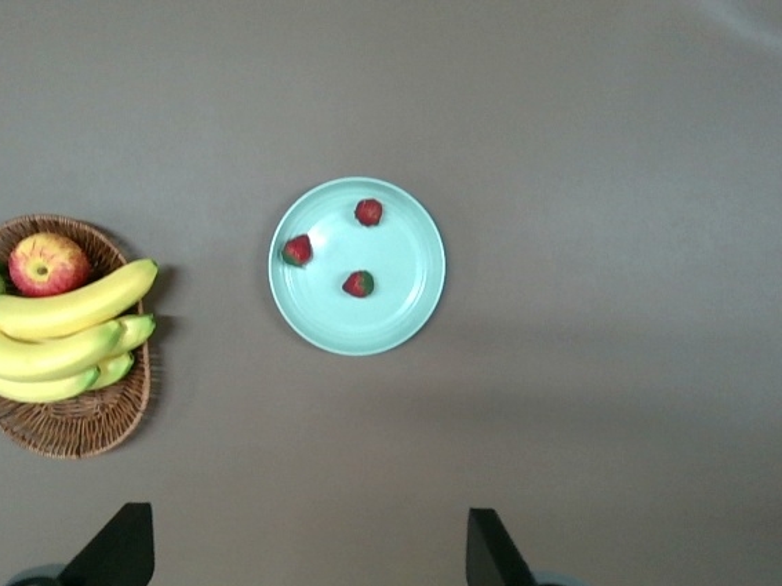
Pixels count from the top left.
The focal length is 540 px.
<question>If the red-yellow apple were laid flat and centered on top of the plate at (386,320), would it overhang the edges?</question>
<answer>No</answer>
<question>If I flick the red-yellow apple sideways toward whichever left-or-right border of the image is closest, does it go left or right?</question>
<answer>Left</answer>
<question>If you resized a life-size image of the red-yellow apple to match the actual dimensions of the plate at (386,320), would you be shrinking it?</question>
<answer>No</answer>
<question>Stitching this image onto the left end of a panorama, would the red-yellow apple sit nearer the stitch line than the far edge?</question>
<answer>No</answer>
